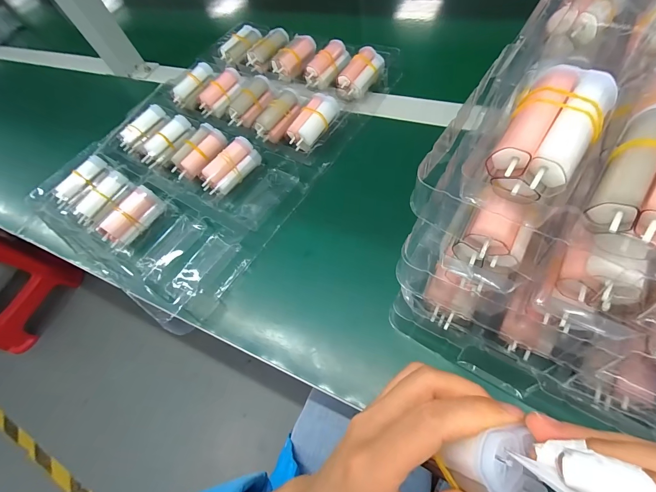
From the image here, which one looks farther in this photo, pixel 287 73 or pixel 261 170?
pixel 287 73

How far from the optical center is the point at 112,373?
1.11 m

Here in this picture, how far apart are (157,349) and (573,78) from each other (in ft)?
4.65

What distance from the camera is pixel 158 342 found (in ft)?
4.02

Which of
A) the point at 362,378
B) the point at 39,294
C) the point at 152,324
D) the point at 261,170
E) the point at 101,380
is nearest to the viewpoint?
the point at 362,378

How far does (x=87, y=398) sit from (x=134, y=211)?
1.09 m

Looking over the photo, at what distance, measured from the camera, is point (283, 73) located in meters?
0.42

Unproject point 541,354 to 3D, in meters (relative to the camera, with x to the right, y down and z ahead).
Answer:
(0.139, 0.071, 0.205)

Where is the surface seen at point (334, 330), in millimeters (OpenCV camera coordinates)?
(6, 72, 267)

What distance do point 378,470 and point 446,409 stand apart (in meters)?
0.04

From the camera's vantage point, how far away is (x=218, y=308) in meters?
0.28

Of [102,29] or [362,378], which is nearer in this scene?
[362,378]

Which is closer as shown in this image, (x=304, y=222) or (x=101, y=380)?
(x=304, y=222)

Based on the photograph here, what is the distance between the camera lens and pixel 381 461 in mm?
142

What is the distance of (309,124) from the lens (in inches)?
13.43

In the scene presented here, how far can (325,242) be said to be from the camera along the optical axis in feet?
1.00

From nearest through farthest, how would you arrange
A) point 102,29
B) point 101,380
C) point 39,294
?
1. point 102,29
2. point 39,294
3. point 101,380

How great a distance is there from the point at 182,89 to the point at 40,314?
781 mm

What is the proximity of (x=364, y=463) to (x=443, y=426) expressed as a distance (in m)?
0.04

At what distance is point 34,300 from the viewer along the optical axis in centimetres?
78.2

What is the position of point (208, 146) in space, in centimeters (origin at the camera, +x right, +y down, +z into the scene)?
(-13.5, -11.2, 35.5)

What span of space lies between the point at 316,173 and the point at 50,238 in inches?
11.80

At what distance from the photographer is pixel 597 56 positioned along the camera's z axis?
0.23 metres
